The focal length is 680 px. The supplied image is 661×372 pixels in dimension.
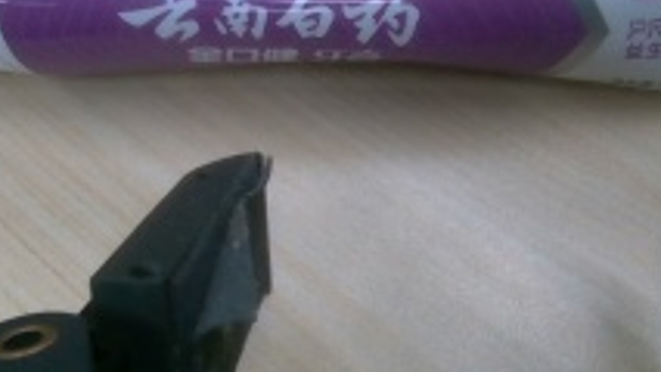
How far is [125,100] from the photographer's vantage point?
0.152 meters

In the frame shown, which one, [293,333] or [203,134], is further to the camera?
[203,134]

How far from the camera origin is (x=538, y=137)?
134 mm

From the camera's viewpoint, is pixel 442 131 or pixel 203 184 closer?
pixel 203 184

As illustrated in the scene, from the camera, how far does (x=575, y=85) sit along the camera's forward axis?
0.453 ft

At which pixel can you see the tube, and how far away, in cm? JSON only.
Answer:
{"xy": [408, 10], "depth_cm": 11.6}

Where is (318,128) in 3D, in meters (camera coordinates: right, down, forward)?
(-0.002, -0.012, 0.143)

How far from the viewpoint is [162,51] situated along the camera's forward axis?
130 mm

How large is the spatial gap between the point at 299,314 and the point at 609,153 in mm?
69

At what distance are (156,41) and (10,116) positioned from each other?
0.153 ft

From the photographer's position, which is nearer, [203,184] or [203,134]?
[203,184]

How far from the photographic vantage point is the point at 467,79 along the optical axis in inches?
5.60

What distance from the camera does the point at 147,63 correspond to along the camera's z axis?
135 mm

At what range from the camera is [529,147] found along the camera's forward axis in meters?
0.134

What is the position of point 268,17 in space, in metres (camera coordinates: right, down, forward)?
(-0.011, -0.030, 0.120)

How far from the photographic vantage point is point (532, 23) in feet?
0.376

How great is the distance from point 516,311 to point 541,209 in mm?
21
